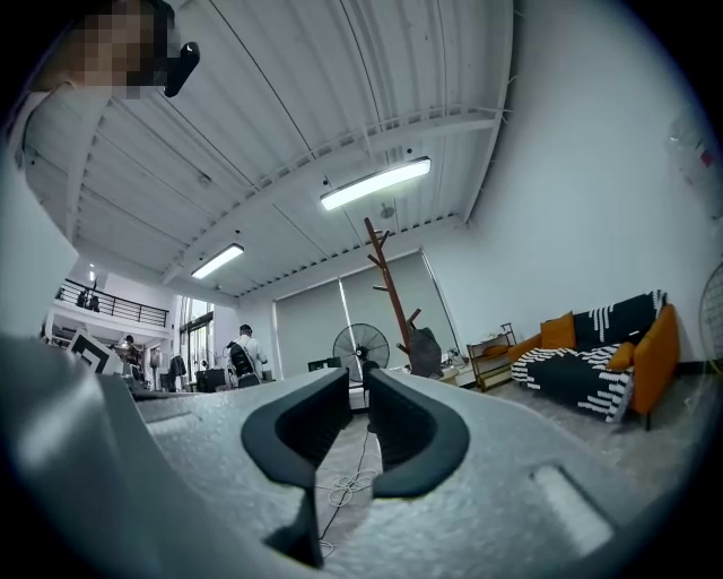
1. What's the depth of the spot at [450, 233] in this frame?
2.91 meters
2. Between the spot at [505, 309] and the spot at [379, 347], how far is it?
2.18 meters
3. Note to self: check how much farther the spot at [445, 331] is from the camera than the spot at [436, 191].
0.41 meters
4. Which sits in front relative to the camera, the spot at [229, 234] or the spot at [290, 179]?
the spot at [290, 179]
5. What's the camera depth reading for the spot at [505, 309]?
2.29 meters
